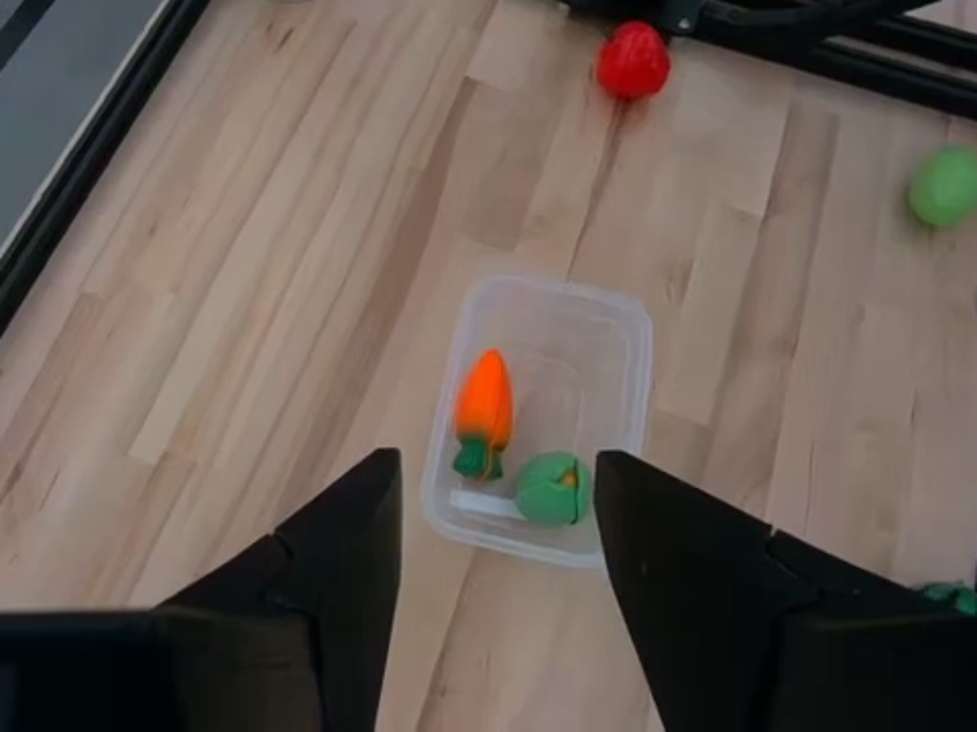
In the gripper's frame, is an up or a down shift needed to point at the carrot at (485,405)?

down

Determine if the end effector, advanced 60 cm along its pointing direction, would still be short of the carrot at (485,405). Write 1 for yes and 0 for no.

0

